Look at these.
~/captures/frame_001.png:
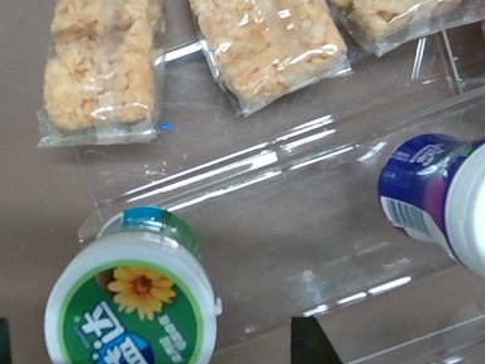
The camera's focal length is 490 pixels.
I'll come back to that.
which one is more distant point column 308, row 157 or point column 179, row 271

point column 308, row 157

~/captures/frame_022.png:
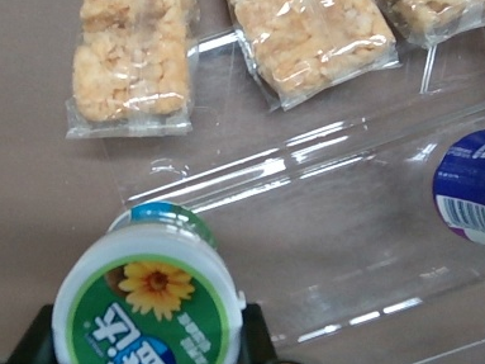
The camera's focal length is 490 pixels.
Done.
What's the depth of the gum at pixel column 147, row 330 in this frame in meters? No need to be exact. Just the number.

0.14

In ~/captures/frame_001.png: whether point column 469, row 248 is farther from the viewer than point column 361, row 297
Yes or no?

no

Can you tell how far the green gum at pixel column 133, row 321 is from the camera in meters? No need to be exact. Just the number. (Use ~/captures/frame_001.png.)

0.15

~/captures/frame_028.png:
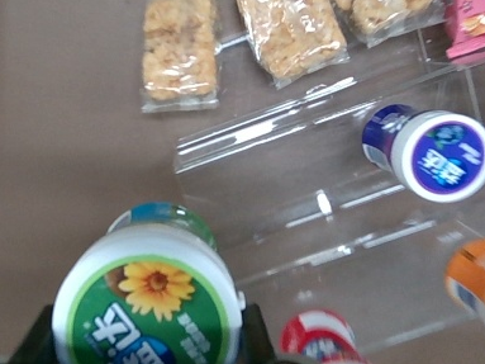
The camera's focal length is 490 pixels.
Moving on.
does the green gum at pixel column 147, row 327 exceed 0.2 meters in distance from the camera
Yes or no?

no

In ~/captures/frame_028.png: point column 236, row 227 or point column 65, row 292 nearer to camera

point column 65, row 292

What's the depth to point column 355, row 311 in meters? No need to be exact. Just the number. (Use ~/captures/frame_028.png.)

0.52

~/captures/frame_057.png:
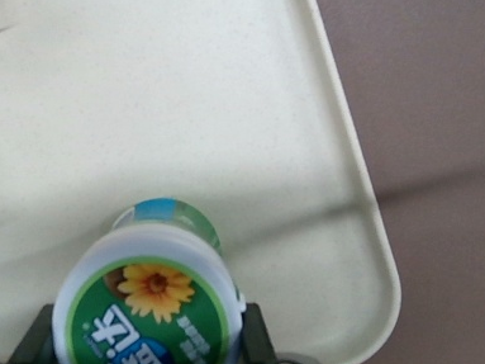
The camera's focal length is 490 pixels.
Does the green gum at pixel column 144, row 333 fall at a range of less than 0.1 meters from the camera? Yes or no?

no

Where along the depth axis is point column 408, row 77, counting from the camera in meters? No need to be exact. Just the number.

0.22

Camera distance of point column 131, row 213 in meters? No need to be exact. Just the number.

0.19

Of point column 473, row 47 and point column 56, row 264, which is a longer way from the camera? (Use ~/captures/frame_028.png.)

point column 56, row 264

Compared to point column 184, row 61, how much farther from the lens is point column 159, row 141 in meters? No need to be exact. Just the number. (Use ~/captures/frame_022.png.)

0.05

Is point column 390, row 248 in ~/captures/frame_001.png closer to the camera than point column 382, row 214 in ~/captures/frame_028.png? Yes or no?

yes

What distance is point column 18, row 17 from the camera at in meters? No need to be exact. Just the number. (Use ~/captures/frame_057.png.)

0.20

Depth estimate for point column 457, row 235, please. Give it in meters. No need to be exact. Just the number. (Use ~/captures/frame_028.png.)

0.51

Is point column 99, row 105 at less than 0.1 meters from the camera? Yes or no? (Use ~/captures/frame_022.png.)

no

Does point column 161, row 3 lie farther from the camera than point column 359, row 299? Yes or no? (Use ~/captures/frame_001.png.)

no

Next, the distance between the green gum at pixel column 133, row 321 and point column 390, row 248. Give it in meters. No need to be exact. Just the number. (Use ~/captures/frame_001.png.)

0.23

